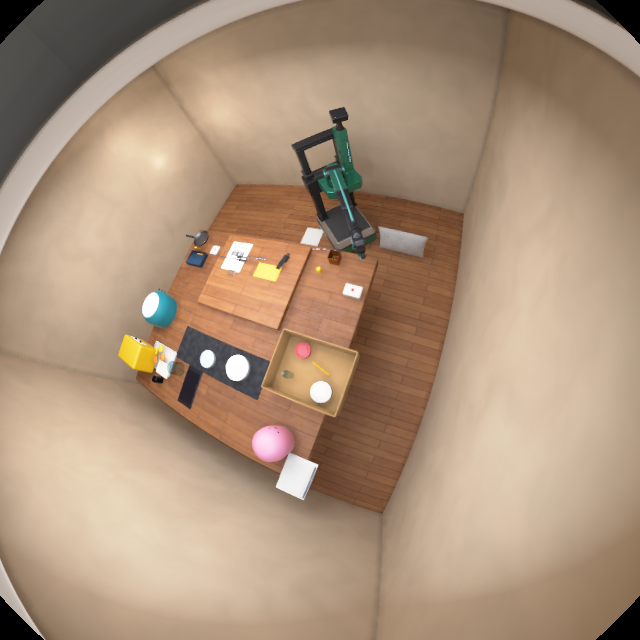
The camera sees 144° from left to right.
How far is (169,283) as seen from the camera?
3.036m

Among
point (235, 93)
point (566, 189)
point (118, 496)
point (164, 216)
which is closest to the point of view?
point (566, 189)

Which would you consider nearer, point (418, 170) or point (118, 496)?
point (118, 496)

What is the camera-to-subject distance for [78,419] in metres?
1.231

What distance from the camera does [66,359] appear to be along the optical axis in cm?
176.0

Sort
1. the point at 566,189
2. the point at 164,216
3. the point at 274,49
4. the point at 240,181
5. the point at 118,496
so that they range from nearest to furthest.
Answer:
the point at 566,189 → the point at 118,496 → the point at 274,49 → the point at 164,216 → the point at 240,181

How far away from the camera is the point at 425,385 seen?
2.155m

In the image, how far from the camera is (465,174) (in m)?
2.027

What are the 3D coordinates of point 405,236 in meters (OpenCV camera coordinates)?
(0.821, -0.802, 2.263)

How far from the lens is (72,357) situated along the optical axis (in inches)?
72.25

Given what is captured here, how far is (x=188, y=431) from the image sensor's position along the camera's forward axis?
2281 millimetres

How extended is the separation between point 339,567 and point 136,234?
359.4 cm

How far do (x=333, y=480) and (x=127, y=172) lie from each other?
12.631ft

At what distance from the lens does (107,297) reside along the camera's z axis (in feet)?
7.144

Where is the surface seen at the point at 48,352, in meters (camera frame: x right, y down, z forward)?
(-2.804, 0.336, 1.530)

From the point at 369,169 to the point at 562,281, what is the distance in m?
2.611

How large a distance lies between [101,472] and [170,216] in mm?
2925

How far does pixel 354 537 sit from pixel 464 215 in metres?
3.373

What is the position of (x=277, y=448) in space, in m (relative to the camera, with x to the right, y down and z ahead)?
(-0.251, 0.759, 1.360)

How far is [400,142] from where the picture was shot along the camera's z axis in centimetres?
201.4

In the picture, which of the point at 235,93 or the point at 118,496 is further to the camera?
the point at 235,93

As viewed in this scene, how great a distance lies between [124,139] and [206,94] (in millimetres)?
1047

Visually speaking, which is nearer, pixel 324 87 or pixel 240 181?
pixel 324 87
